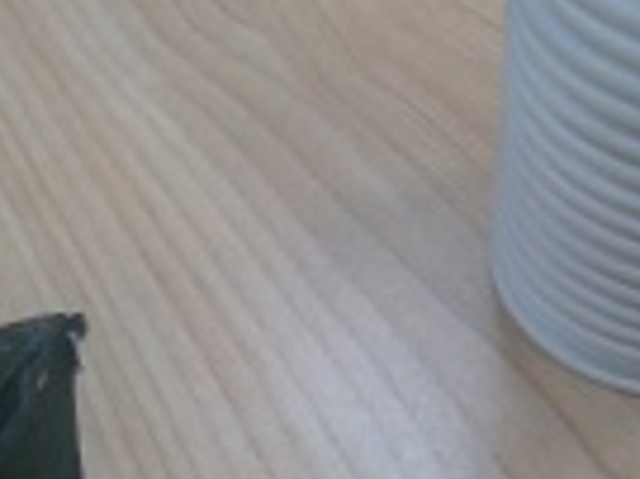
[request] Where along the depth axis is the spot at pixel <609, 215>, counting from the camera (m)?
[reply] 0.163 meters.
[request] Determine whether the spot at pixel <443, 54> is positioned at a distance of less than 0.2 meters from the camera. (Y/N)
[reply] N.
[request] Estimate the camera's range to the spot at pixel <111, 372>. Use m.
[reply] 0.208 meters.
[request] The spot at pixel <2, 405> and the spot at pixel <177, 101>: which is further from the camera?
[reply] The spot at pixel <177, 101>.
